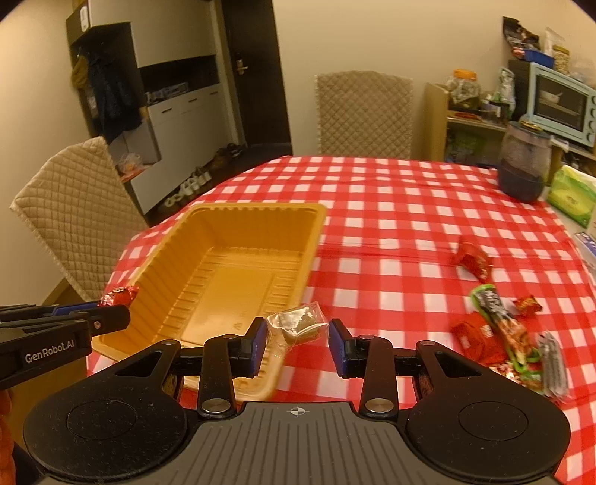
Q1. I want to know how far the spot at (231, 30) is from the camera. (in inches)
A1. 91.2 inches

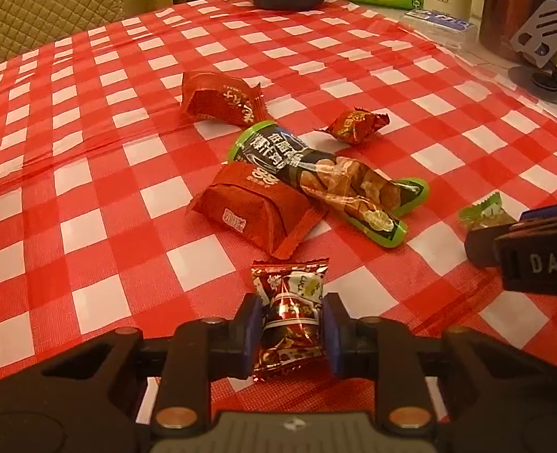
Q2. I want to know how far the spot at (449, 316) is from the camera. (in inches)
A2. 6.5 inches

